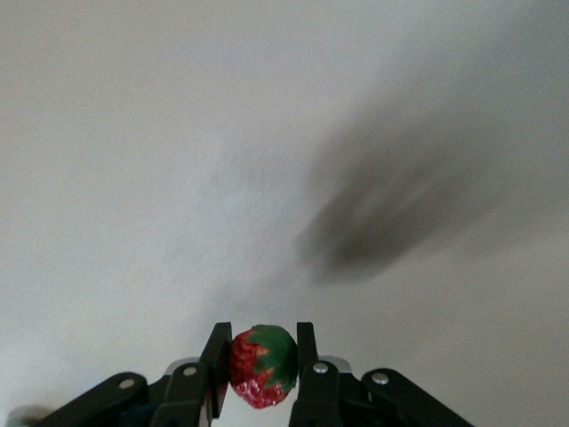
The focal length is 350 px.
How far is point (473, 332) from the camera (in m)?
0.188
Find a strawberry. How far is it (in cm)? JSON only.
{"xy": [262, 366], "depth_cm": 13.2}
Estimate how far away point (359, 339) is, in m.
0.210
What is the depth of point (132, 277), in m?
0.240
